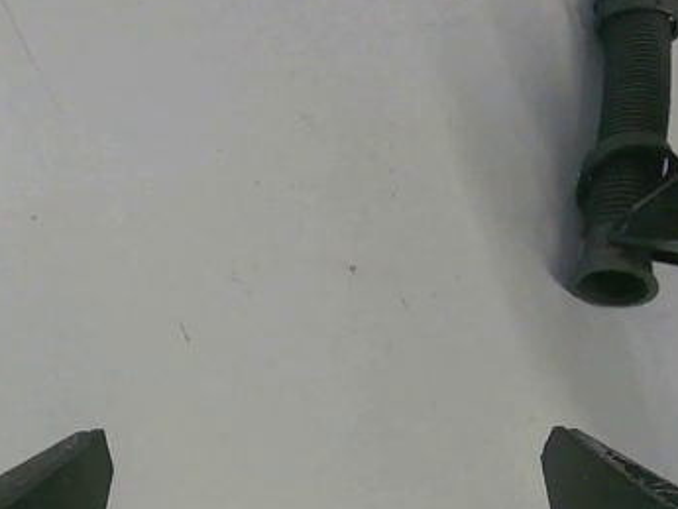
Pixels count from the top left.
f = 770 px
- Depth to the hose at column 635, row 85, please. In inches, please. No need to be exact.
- 21 inches
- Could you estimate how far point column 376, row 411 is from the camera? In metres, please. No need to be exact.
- 0.39 metres
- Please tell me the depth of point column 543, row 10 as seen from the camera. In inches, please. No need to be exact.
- 23 inches
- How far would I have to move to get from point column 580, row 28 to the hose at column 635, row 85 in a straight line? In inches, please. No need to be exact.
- 3 inches
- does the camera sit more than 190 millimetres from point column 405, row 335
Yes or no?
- yes
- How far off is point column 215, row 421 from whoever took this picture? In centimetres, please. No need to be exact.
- 34 centimetres
